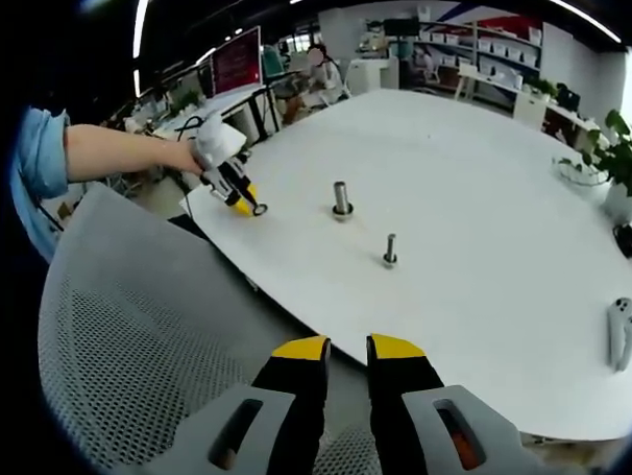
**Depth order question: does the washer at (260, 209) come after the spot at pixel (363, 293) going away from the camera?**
Yes

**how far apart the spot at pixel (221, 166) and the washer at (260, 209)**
0.118 m

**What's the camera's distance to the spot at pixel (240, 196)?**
0.404 m

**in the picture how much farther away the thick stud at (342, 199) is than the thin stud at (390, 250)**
0.068 m

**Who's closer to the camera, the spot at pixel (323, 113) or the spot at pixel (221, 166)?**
The spot at pixel (221, 166)

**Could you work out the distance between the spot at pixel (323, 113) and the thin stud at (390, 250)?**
0.748 m

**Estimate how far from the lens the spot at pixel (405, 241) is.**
0.318 m

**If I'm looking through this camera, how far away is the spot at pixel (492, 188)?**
0.357 m

